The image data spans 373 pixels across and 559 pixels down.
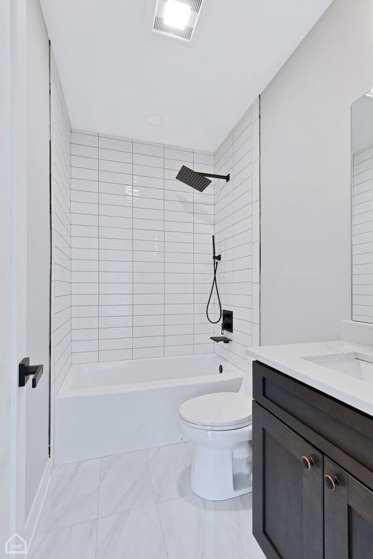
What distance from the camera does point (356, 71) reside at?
4.29ft

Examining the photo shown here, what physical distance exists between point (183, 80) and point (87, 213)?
55.2 inches

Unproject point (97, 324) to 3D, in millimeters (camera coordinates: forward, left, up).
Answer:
(2674, 853, -428)

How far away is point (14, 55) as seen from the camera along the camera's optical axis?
0.68m

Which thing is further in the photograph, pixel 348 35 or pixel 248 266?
pixel 248 266

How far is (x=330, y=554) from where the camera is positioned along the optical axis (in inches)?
29.7

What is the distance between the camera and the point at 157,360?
2818 millimetres

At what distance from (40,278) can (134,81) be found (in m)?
1.53

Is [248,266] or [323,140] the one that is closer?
[323,140]

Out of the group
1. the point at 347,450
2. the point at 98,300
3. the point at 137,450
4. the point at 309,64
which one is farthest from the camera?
the point at 98,300

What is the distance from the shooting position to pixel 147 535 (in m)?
1.29

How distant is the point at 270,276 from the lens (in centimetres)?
198

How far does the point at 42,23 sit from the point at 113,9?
407 millimetres

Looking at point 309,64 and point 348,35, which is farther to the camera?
point 309,64

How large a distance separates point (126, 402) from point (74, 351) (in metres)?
0.91

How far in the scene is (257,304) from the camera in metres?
2.12

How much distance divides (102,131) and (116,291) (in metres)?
1.54

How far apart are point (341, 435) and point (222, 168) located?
8.56 feet

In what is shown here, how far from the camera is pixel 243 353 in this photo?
2.35 metres

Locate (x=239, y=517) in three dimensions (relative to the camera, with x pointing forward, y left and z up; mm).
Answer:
(1412, -267, -1206)

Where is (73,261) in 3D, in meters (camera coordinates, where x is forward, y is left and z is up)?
(2.61, 1.06, 0.17)

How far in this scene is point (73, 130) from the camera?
2627 millimetres

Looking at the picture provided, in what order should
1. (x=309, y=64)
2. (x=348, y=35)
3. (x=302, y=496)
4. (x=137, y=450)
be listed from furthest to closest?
(x=137, y=450)
(x=309, y=64)
(x=348, y=35)
(x=302, y=496)
